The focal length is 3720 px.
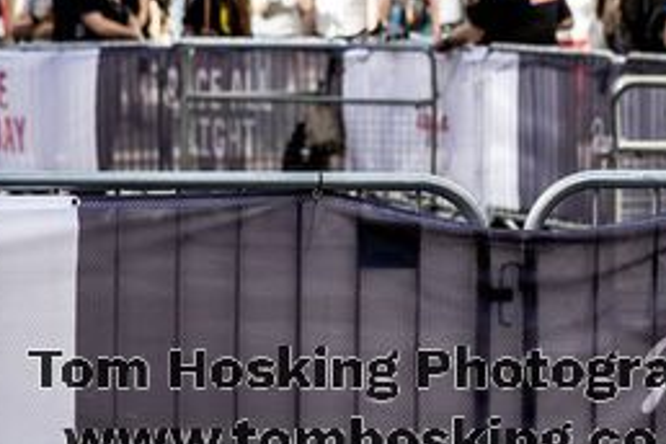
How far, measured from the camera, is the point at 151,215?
824cm

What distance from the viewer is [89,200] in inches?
326

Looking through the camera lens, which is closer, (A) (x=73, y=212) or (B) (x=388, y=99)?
(A) (x=73, y=212)

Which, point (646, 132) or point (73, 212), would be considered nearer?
point (73, 212)

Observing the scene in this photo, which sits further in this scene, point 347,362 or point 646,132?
point 646,132

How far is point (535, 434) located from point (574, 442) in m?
0.09

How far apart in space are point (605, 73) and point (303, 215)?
1042cm

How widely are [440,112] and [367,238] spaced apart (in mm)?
12307

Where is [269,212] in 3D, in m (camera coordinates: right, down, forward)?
(-0.14, -0.02, 8.27)

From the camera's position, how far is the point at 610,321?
27.6 ft

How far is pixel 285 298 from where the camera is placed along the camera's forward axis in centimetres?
829

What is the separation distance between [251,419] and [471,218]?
679mm

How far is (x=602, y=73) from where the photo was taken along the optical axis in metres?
18.6

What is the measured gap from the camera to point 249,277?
8.28 meters

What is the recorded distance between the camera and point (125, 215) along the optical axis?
823 cm

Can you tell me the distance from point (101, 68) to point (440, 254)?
12297 mm

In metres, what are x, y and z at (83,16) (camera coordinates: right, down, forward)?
(-1.51, -1.24, 22.54)

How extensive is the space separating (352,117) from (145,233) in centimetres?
1276

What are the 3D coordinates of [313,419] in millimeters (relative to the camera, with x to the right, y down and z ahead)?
(-43, 443, 8348)

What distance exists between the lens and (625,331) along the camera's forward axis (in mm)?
8419

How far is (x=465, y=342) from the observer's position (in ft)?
27.5
